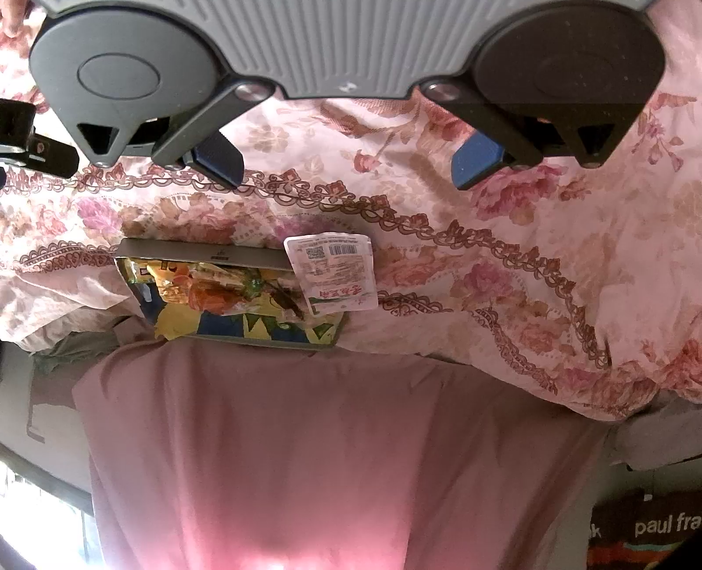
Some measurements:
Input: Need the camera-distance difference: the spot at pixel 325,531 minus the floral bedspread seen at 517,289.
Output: about 116 millimetres
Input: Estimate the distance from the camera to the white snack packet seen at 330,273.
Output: about 412 millimetres
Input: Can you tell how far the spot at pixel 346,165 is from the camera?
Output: about 305 millimetres
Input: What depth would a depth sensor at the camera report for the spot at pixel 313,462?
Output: about 680 millimetres
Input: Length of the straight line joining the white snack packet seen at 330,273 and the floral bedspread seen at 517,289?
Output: about 296 millimetres
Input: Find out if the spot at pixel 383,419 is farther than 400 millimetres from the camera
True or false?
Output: true
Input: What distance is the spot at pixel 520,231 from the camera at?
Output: about 371 millimetres
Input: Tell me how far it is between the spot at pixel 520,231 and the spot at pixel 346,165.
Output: about 237 millimetres
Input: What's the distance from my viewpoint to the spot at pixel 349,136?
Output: about 246 millimetres
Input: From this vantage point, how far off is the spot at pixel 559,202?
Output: about 322 millimetres
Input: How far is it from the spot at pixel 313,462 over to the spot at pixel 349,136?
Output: about 726 millimetres
